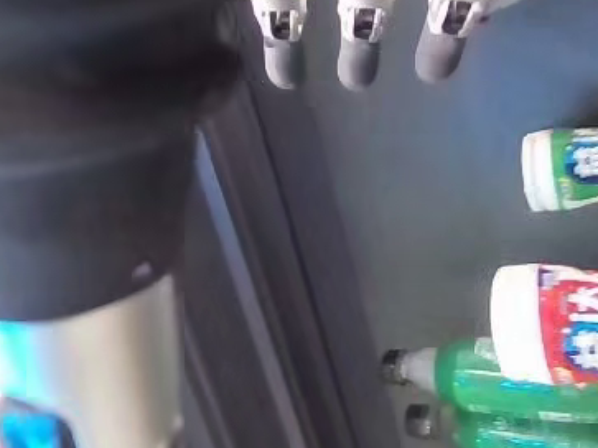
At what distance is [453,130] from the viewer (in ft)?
1.39

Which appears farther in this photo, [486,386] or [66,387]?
[486,386]

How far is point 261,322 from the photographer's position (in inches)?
18.61

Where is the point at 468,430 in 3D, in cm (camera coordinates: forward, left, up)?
(43.3, -13.8, -16.8)

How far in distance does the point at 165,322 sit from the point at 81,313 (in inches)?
0.50

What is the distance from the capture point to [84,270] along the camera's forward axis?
6.4 centimetres

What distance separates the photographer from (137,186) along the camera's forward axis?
0.06 metres

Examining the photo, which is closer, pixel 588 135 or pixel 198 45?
pixel 198 45

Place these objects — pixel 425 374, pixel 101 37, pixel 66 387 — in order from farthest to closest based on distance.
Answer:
1. pixel 425 374
2. pixel 66 387
3. pixel 101 37

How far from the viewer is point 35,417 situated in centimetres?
7.1

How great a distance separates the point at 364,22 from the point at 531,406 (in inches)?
13.07

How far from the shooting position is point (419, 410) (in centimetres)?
48.9

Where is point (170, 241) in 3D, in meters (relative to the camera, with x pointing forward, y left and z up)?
(0.071, 0.018, -0.002)

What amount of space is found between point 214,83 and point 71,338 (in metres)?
0.04

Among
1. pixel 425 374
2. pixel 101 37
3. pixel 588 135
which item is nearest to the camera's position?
pixel 101 37

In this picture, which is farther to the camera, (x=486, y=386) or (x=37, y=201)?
(x=486, y=386)

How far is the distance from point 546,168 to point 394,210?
6.25 inches

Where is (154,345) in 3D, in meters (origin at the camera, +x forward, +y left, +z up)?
(0.074, 0.021, -0.018)

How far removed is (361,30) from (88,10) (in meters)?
0.14

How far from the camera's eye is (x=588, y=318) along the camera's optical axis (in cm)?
28.5

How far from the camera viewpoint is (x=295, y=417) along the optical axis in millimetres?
508

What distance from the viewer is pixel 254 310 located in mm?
466
